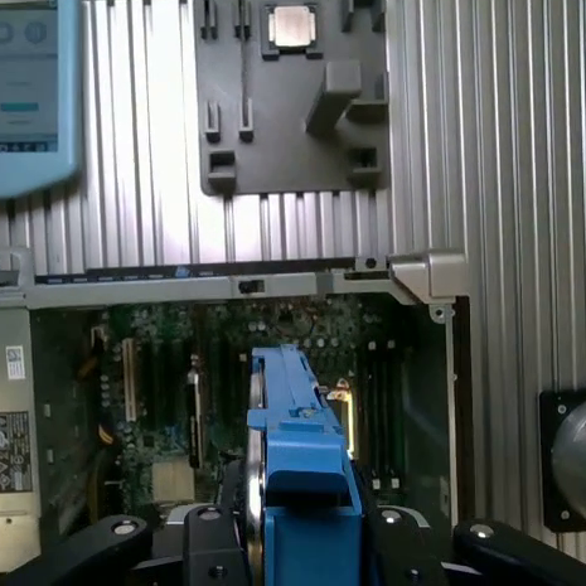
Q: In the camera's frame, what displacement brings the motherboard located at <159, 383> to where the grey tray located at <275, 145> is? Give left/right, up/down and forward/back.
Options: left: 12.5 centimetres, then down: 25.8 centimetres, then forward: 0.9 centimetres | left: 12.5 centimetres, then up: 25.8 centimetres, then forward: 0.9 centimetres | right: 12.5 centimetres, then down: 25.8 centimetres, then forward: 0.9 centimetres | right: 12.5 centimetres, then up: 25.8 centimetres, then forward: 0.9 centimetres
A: right: 12.5 centimetres, then up: 25.8 centimetres, then forward: 0.9 centimetres
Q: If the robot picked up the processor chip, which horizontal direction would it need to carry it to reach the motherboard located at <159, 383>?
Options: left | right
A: left
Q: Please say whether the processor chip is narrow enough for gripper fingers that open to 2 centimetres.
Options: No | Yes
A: No
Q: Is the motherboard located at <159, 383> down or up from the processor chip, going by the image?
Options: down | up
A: down
